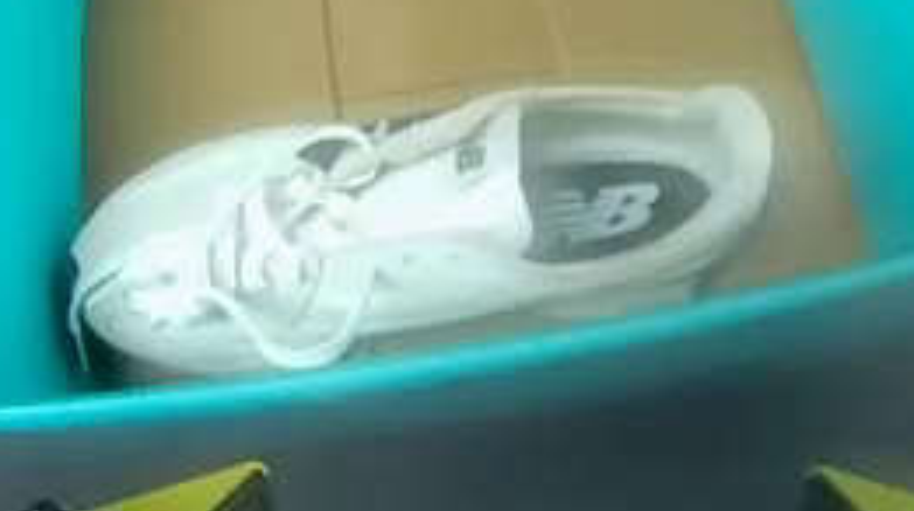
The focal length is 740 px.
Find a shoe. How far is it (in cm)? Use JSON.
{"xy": [278, 246], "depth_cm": 25.3}
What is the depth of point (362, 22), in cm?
36.5
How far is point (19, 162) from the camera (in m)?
0.254
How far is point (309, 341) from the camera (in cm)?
25.9
